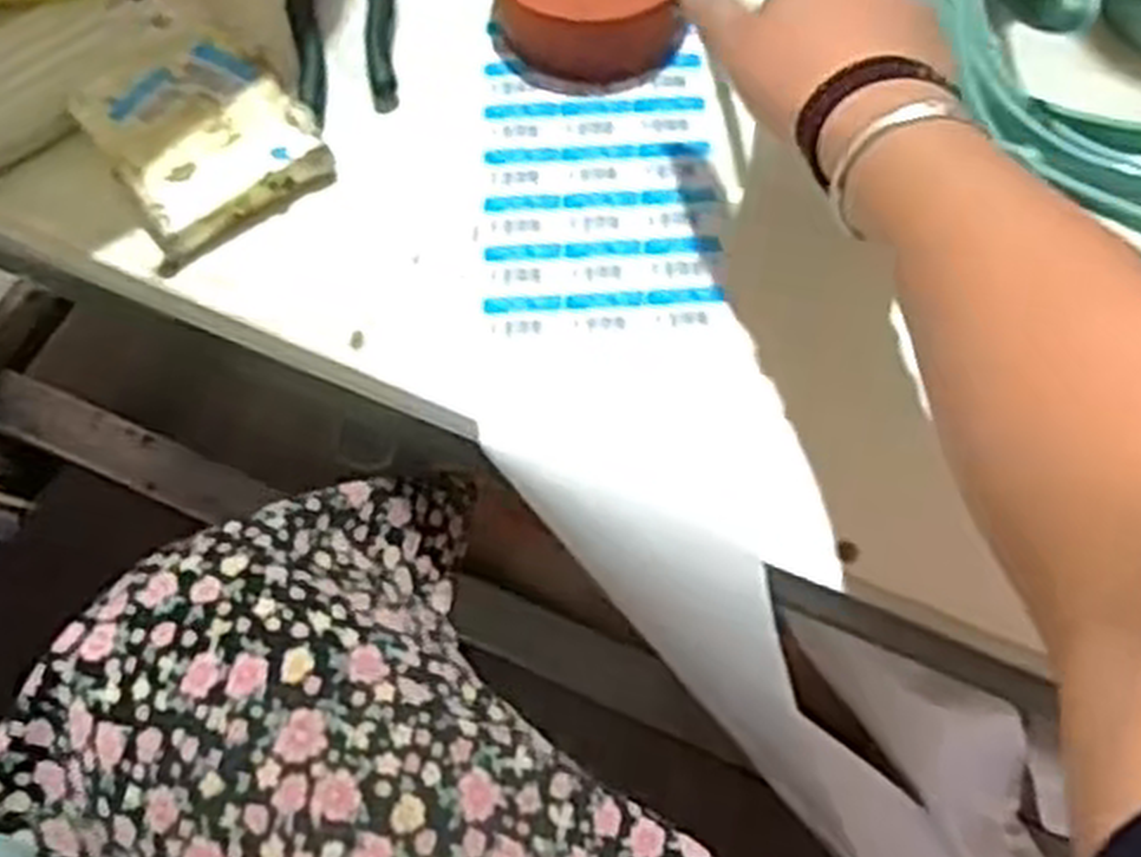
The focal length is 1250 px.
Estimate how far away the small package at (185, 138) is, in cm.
58.1
